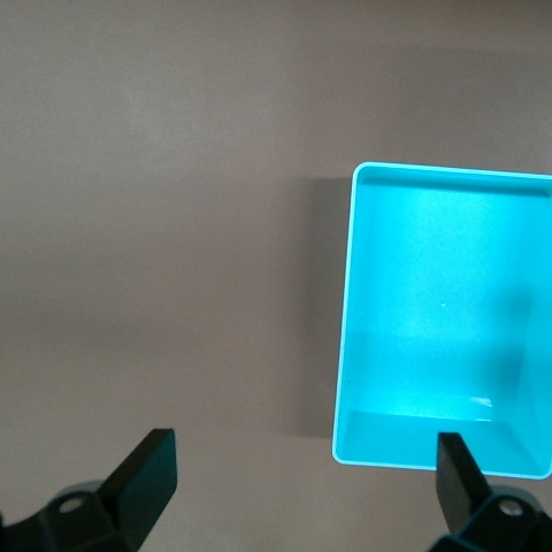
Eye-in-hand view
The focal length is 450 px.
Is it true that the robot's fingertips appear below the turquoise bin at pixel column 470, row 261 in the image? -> Yes.
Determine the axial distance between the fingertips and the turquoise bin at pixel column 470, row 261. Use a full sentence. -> To be level with the turquoise bin at pixel column 470, row 261, the gripper must still advance 0.375 meters.
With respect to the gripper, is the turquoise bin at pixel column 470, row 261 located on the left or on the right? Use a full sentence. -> Aligning the TCP with the turquoise bin at pixel column 470, row 261 requires a shift to the right.
